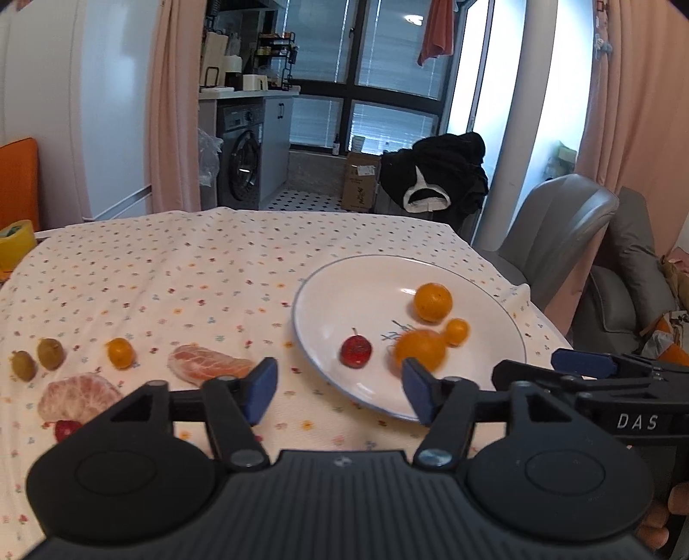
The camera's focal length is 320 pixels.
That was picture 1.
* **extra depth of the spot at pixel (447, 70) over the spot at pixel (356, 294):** 5.7 ft
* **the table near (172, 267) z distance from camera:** 1.1 ft
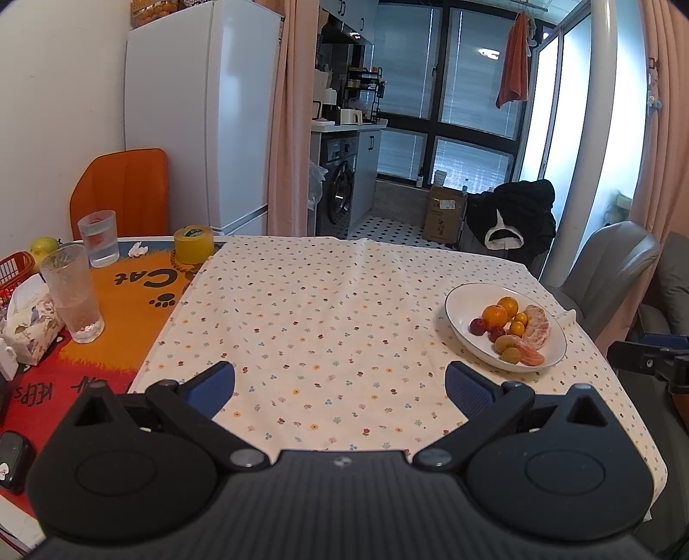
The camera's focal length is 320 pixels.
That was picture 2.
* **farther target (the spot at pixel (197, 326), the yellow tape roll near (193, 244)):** The yellow tape roll near (193, 244)
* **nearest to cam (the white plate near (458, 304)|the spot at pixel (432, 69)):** The white plate near (458, 304)
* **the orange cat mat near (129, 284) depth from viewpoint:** 1.6 ft
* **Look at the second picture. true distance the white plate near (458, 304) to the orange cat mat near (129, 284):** 1.8 ft
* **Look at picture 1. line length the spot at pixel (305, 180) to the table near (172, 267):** 8.4 ft
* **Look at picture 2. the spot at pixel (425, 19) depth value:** 6.7 ft
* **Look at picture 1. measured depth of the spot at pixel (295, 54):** 6.9 ft
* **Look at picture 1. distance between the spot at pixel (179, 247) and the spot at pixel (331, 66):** 8.6 ft
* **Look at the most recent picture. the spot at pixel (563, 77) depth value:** 4.2 ft
